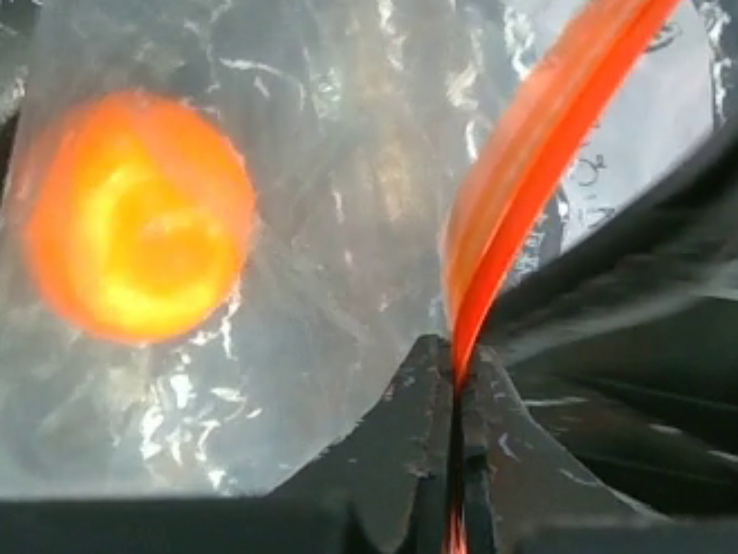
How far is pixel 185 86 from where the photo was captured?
0.353 meters

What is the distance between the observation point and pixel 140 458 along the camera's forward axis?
376mm

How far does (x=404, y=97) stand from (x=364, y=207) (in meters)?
0.054

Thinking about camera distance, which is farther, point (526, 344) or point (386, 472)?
point (526, 344)

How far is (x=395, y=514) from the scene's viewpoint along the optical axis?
0.263 feet

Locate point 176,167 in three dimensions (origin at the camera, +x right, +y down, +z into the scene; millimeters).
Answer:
(-66, -38, 312)

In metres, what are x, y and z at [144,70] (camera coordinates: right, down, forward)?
(-0.085, -0.080, 0.344)

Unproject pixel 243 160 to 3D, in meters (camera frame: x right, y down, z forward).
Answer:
(-0.051, -0.049, 0.370)

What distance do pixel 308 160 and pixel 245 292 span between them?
63 mm

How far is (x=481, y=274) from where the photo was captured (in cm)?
12.4

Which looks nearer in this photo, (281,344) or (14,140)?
(14,140)

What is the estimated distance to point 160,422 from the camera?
37.7 cm

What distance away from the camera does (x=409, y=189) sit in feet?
1.344

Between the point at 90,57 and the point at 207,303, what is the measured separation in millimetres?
102

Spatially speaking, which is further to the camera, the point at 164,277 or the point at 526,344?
the point at 164,277

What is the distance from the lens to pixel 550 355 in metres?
0.167

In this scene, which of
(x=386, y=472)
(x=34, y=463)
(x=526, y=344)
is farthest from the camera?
(x=34, y=463)

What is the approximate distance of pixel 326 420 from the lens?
415 millimetres

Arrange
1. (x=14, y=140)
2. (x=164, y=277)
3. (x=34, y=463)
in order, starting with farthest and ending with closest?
(x=34, y=463) → (x=14, y=140) → (x=164, y=277)

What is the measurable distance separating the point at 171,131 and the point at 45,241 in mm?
56

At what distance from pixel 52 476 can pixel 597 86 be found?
0.998ft

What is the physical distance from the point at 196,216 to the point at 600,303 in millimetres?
191

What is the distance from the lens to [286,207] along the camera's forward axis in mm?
383
